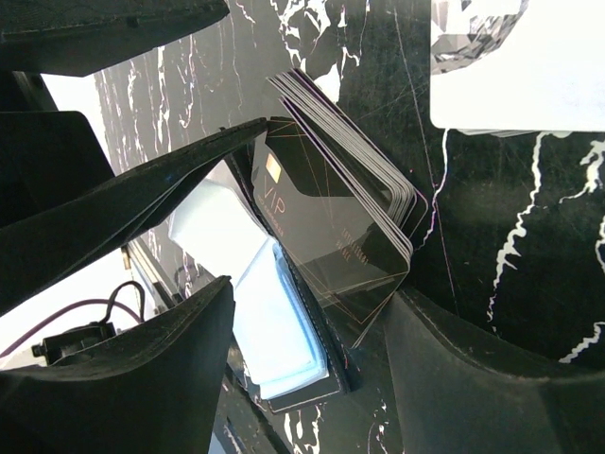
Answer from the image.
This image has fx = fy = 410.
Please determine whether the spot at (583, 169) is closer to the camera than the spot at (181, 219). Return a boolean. true
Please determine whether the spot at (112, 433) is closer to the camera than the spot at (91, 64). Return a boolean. true
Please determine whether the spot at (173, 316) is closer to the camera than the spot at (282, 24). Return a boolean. true
